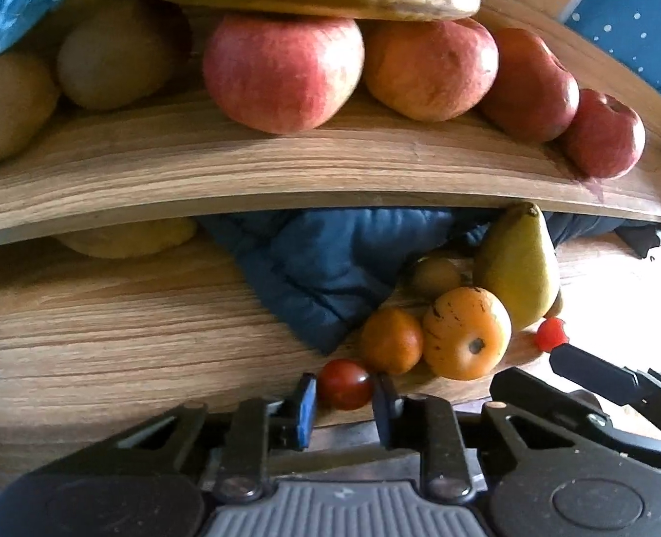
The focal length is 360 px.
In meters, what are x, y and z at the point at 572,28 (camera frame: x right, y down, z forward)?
(0.165, -0.172, 0.165)

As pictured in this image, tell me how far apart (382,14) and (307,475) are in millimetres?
188

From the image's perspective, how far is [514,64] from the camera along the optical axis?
148mm

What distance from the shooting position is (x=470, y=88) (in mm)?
137

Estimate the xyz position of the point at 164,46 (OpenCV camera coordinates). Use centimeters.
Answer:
(-6.7, -9.0, 11.3)

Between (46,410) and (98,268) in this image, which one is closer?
(46,410)

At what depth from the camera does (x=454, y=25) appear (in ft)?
0.397

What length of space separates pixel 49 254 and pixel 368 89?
0.641 feet

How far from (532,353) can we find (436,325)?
0.097 m

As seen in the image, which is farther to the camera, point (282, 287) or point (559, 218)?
point (559, 218)

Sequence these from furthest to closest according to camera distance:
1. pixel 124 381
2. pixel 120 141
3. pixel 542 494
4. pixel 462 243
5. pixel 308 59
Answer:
pixel 462 243, pixel 124 381, pixel 120 141, pixel 308 59, pixel 542 494

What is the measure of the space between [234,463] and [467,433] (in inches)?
2.47

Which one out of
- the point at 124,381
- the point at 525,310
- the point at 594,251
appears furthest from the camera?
the point at 594,251

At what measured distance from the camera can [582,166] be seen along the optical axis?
0.188 meters

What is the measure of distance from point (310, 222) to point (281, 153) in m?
0.032

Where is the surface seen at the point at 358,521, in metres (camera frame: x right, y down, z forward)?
(0.004, 0.042, 0.049)

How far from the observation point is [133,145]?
12.5 centimetres

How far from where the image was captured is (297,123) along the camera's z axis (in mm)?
125

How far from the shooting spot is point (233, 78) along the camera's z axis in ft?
0.340

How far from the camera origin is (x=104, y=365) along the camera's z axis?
5.83 inches

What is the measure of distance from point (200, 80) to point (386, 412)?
6.24 inches

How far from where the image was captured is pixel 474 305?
159 mm
